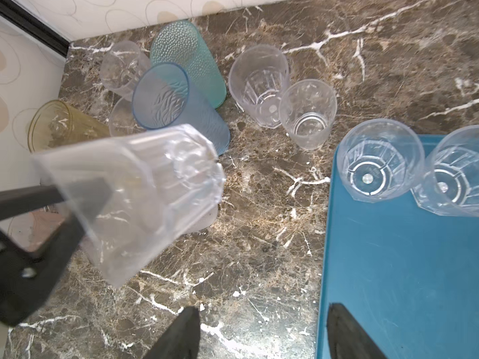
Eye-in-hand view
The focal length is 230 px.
Would someone who claims the blue tray at column 466, row 303 lies right of the image centre be mistaken? No
If each half of the frame held a separate inventory, which half's inventory, left or right, would contain the blue tray at column 466, row 303? Right
